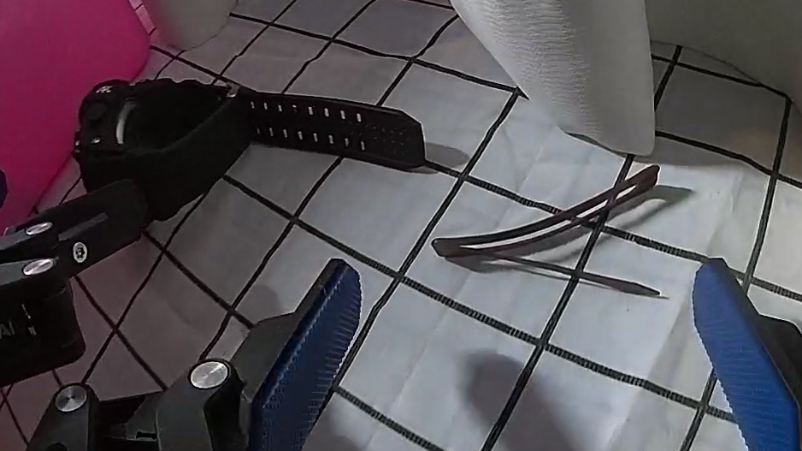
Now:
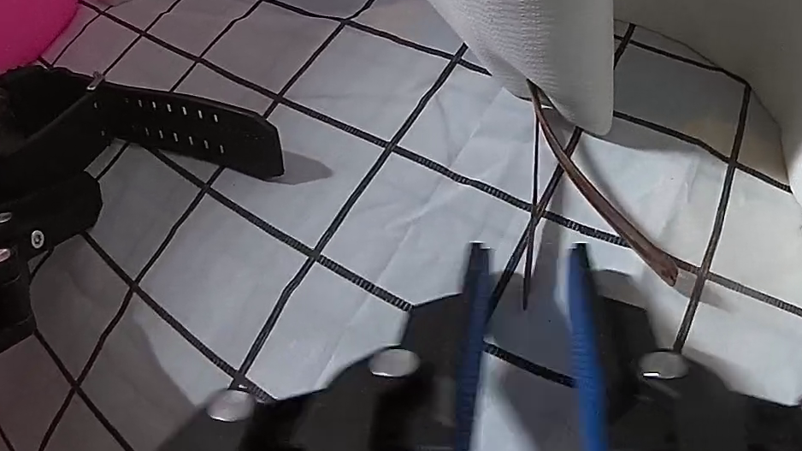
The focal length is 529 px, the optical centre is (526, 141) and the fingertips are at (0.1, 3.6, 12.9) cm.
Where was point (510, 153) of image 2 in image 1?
[571, 176]
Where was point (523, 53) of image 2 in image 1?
[571, 91]
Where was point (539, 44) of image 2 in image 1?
[584, 83]
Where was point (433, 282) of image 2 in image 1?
[508, 297]
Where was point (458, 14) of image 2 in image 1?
[508, 61]
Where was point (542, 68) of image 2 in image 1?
[587, 105]
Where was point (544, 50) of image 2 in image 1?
[588, 88]
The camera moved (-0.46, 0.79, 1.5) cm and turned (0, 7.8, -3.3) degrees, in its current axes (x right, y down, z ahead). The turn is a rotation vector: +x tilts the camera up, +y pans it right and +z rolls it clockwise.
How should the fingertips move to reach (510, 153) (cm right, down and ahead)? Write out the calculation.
Same point in image 1: (571, 176)
Lens distortion: small
With the camera's turn undone = (571, 176) rotated by (0, -7.8, 3.3) degrees = (497, 176)
Shift in y = 176 - 153 = 23 px
Pixels from centre = 176 - 141 = 35 px
Depth = (focal length * move down - pixels from centre * move ahead) / shift = (529 * 0.79 - 35 * 1.5) / 23 = (417.91 - 52.5) / 23 = 365.41 / 23 = 15.9 cm
Right of the camera = (x - centre x) * depth / focal length = (510 - 526) * 15.9 / 529 = -0.5 cm
Down from the camera = (y - centre y) * depth / focal length = (153 - 141) * 15.9 / 529 = 0.4 cm
Offset = (right, down, depth) - fingertips = (-0.5, 0.4, 15.9) - (0.1, 3.6, 12.9) = (-0.6, -3.2, 3.0) cm
Between the fingers? no
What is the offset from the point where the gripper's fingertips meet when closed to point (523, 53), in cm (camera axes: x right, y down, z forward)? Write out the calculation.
Same point in image 1: (571, 91)
Lens distortion: small
With the camera's turn undone = (571, 91) rotated by (0, -7.8, 3.3) degrees = (502, 92)
Shift in y = 92 - 53 = 39 px
Pixels from centre = 92 - 141 = -49 px
Depth = (focal length * move down - pixels from centre * move ahead) / shift = (529 * 0.79 - (-49) * 1.5) / 39 = (417.91 - (-73.5)) / 39 = 491.41 / 39 = 12.6 cm
Right of the camera = (x - centre x) * depth / focal length = (523 - 526) * 12.6 / 529 = -0.1 cm
Down from the camera = (y - centre y) * depth / focal length = (53 - 141) * 12.6 / 529 = -2.1 cm
Offset = (right, down, depth) - fingertips = (-0.1, -2.1, 12.6) - (0.1, 3.6, 12.9) = (-0.2, -5.7, -0.3) cm
Between the fingers? no
